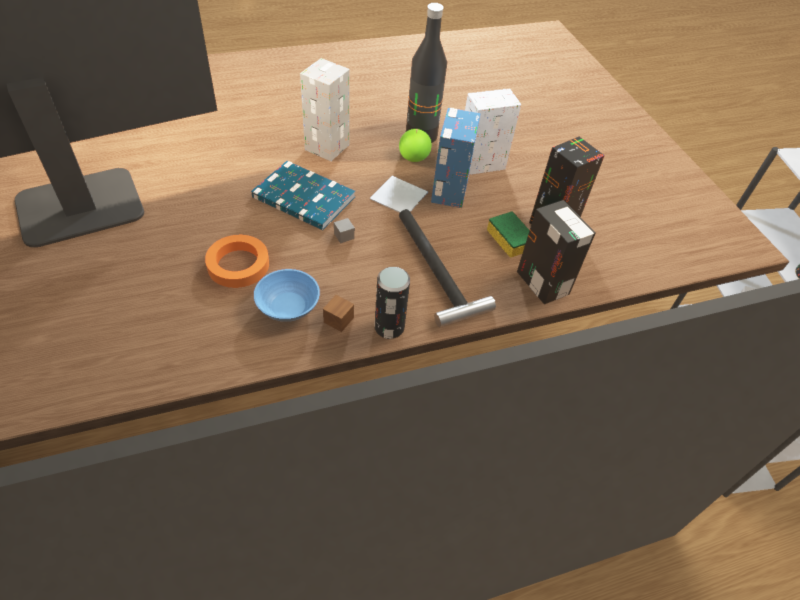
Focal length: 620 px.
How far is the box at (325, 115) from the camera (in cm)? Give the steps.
Real size ≈ 20.3 cm
Endpoints: (325, 60), (325, 158)
Size in pixels = 158 - 60 = 98 px
Depth = focal length · real size / size in pixels = 620 · 20.3 / 98 = 128.4 cm
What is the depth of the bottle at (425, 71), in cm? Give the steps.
Real size ≈ 7.2 cm
Endpoints: (411, 70), (445, 74)
Size in pixels = √((445 - 411)² + (74 - 70)²) = 34 px
Depth = focal length · real size / size in pixels = 620 · 7.2 / 34 = 131.3 cm
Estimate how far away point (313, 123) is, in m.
1.327
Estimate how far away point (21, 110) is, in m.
1.024
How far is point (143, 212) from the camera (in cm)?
122.8
